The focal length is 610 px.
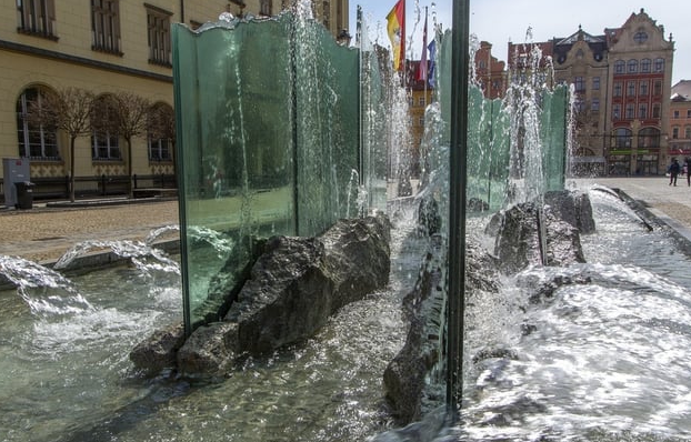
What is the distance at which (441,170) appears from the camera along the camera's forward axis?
124 inches

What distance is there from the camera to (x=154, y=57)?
88.0ft

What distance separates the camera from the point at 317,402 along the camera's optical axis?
3494 mm

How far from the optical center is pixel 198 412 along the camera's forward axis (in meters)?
3.39

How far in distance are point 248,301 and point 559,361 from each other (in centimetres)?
223

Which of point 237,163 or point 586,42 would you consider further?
point 586,42

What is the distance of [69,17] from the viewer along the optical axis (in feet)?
72.8

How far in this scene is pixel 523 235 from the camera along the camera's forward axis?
7391 mm

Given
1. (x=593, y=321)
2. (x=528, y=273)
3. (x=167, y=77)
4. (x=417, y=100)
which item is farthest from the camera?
(x=417, y=100)

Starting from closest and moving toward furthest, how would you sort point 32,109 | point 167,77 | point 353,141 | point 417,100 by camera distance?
1. point 353,141
2. point 32,109
3. point 167,77
4. point 417,100

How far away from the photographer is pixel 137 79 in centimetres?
2555

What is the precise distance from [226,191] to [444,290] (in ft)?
8.16

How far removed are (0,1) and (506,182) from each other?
16376 mm

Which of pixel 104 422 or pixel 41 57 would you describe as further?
pixel 41 57

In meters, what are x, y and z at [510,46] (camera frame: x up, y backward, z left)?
(19.18, -68.21, -18.14)

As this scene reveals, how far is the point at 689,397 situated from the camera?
2933 millimetres

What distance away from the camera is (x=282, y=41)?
548 centimetres

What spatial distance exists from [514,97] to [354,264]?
1092 cm

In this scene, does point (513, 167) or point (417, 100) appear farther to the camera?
point (417, 100)

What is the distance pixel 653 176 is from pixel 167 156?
2103 inches

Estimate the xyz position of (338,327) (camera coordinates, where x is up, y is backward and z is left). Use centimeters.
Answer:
(-88, -504, 6)

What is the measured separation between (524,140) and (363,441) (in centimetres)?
1264

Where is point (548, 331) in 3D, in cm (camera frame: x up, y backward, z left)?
(-75, -410, -137)
